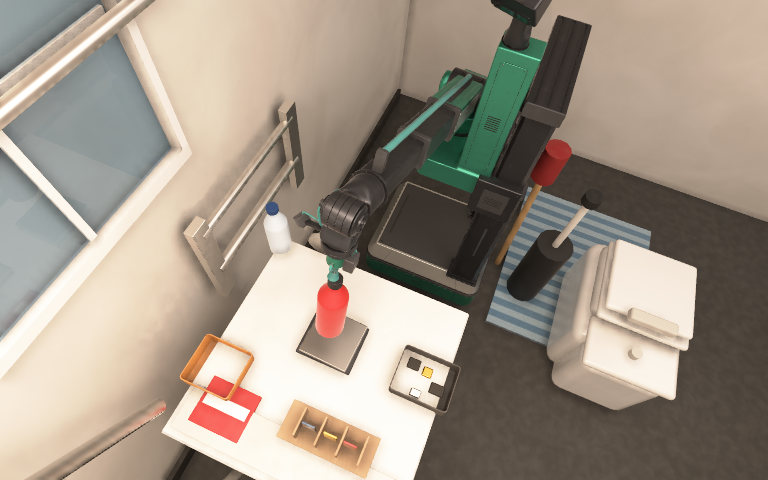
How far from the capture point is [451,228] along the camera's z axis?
2224mm

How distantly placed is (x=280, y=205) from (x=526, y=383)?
1.372m

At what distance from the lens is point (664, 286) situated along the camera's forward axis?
1.851 metres

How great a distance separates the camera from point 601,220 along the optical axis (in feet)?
8.517

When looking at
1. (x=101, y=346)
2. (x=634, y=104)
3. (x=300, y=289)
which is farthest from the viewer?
(x=634, y=104)

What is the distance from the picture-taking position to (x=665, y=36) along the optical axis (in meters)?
2.126

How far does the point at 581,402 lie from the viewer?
2.099m

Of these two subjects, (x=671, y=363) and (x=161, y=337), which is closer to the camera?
(x=161, y=337)

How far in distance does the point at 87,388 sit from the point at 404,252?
134.5 centimetres

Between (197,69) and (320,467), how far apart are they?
98.0 centimetres

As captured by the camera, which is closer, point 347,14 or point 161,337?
point 161,337

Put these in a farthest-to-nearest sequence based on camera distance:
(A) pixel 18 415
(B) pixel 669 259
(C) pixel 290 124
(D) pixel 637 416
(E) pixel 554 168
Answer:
1. (D) pixel 637 416
2. (B) pixel 669 259
3. (E) pixel 554 168
4. (C) pixel 290 124
5. (A) pixel 18 415

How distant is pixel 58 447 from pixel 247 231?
0.736 metres

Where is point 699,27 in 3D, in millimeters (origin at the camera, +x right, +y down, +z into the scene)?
(1405, -947, 2042)

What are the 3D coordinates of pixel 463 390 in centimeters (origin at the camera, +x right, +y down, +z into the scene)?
(36.2, 68.5, 208.7)

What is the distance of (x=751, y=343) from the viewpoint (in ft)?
7.581

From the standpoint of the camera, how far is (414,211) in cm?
225.8

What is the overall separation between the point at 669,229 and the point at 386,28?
1.936 meters

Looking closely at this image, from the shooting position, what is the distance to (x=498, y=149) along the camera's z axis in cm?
137.8

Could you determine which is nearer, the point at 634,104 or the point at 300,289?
the point at 300,289

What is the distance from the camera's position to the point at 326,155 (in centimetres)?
213.7

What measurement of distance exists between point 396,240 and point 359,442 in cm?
115.7

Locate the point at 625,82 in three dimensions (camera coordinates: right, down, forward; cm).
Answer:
(125.0, -81.5, 237.4)
